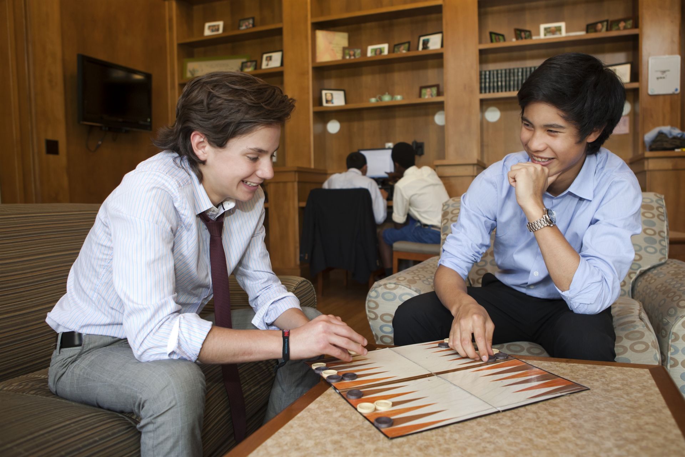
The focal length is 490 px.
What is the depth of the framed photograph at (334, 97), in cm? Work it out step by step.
Edge pixels: (321, 97), (345, 97)
Actual size ≈ 24.0 cm
Size in pixels = 345 - 321 = 24 px
Depth = focal length × actual size / size in pixels = 490 × 24.0 / 24 = 490.0 cm
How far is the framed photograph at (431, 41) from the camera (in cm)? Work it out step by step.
Edge pixels: (418, 42), (442, 40)
Actual size ≈ 22.9 cm
Size in pixels = √((442 - 418)² + (42 - 40)²) = 24 px
Depth = focal length × actual size / size in pixels = 490 × 22.9 / 24 = 467.5 cm
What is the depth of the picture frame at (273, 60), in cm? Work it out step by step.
Edge pixels: (261, 59), (282, 59)
Actual size ≈ 22.0 cm
Size in pixels = 282 - 261 = 21 px
Depth = focal length × actual size / size in pixels = 490 × 22.0 / 21 = 513.3 cm
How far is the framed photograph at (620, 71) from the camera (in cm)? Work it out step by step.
Edge pixels: (607, 66), (631, 66)
Actual size ≈ 20.2 cm
Size in pixels = 631 - 607 = 24 px
Depth = focal length × actual size / size in pixels = 490 × 20.2 / 24 = 412.4 cm
